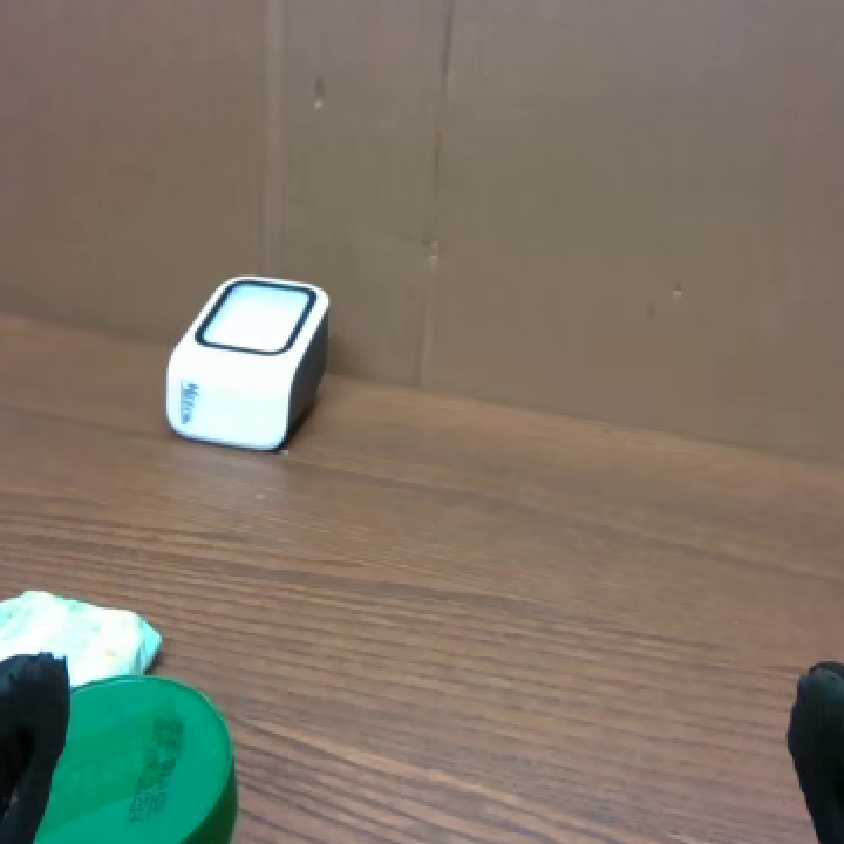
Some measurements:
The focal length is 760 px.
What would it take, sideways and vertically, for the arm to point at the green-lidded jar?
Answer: 75 mm left and 96 mm down to line up with the green-lidded jar.
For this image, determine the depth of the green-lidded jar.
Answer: 198 mm.
